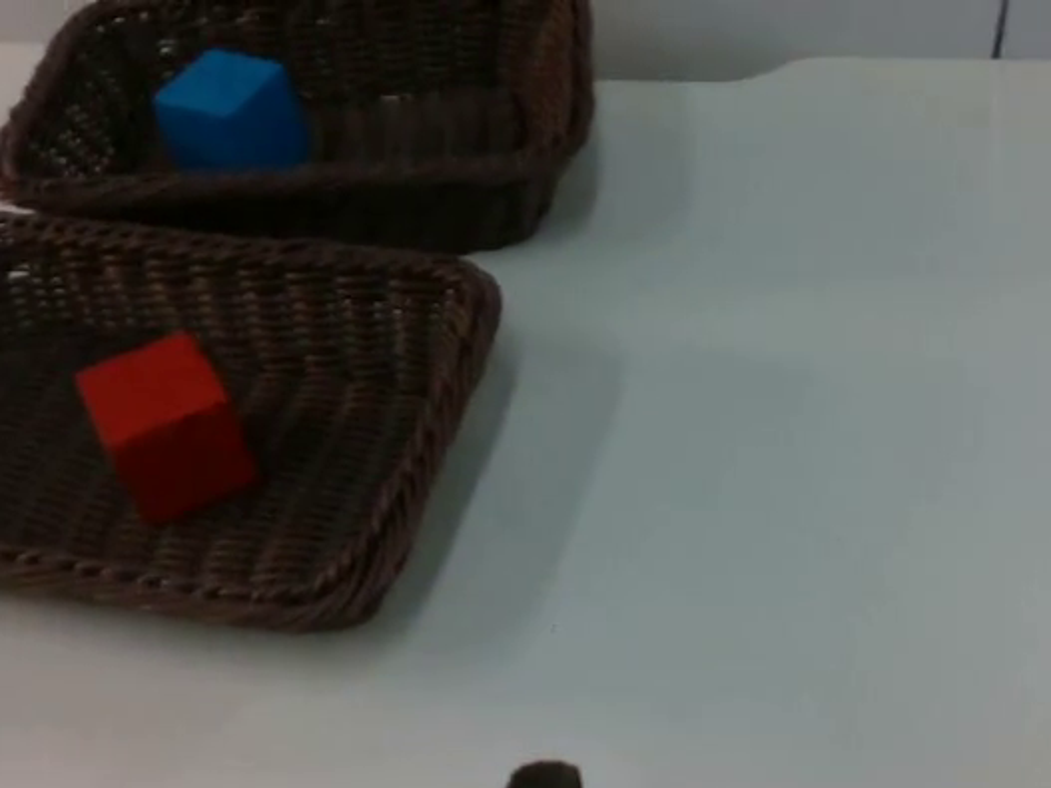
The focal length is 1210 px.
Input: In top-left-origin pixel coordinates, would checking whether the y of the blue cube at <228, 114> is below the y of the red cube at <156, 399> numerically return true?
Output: yes
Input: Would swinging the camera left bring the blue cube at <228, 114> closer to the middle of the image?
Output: yes
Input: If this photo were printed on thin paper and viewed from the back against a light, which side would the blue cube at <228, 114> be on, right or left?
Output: right
